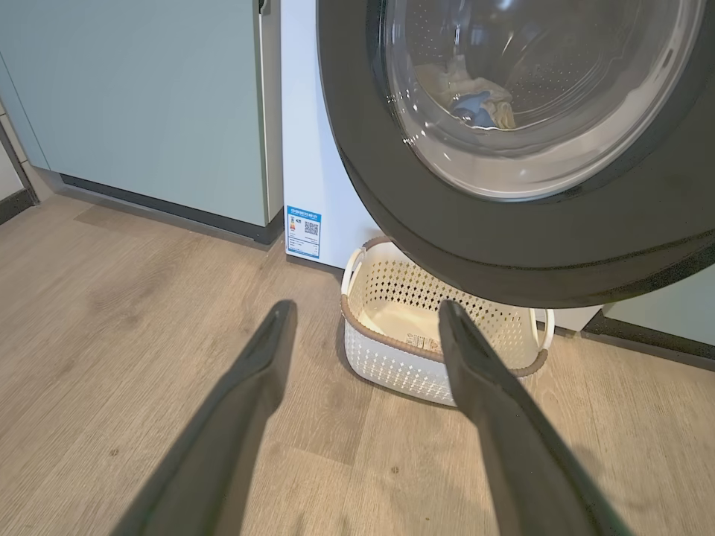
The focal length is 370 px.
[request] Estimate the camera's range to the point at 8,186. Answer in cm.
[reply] Maybe 81cm.
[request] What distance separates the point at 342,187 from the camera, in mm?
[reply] About 616mm.
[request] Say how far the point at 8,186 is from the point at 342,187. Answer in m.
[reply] I'd say 0.79m.
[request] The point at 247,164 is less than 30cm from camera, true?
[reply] no
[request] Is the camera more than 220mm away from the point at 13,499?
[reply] yes
